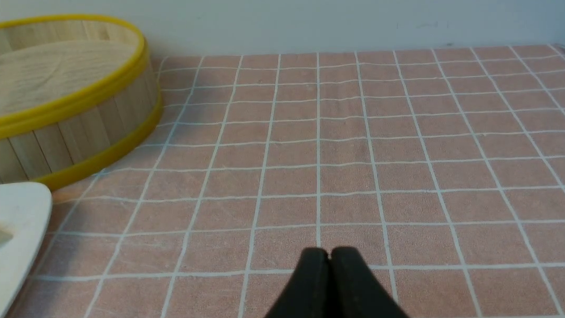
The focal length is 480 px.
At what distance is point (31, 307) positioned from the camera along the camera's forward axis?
31.1 centimetres

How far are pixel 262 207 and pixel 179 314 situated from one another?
10.2cm

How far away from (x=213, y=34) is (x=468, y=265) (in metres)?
0.43

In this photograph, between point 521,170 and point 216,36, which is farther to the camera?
point 216,36

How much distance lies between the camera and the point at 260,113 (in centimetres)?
48.7

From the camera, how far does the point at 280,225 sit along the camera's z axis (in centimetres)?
34.9

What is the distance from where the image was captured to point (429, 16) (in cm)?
56.3

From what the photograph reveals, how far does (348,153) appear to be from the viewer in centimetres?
41.6

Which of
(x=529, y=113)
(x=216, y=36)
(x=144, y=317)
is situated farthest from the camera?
(x=216, y=36)

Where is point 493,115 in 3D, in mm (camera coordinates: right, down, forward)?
(202, -42, 445)

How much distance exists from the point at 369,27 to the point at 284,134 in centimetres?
21.4

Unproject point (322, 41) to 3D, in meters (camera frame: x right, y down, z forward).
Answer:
(0.050, -0.146, 0.593)

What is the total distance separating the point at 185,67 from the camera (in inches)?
23.37

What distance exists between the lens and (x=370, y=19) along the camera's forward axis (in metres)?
0.57

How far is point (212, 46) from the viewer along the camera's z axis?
610 millimetres

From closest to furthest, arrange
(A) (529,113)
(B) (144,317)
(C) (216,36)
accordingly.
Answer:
(B) (144,317) → (A) (529,113) → (C) (216,36)

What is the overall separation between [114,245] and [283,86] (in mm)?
261

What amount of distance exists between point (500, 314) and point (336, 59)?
38.0 centimetres

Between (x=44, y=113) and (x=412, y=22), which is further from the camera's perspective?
(x=412, y=22)

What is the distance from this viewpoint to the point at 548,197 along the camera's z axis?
34.5cm

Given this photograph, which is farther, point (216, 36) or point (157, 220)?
point (216, 36)

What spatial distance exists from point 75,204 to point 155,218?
72mm

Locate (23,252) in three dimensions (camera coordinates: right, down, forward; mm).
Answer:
(-169, 61, 325)
